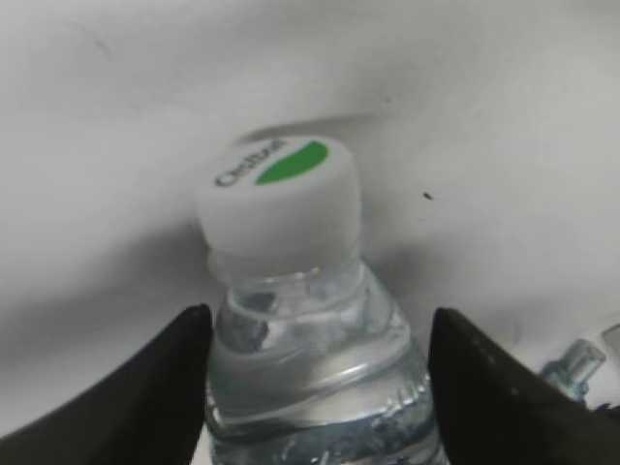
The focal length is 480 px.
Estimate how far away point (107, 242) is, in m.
0.13
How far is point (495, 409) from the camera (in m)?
0.08
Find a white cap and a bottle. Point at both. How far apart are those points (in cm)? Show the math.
White cap: at (278, 201), depth ≈ 10.1 cm
Bottle: at (320, 382), depth ≈ 9.8 cm
Gap across the image ≈ 3.8 cm
Depth gap = 10.1 − 9.8 = 0.3 cm
Straight-line distance = √(gap across the image² + depth gap²) = √(3.8² + 0.3²) = 3.8 cm
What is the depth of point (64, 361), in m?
0.15
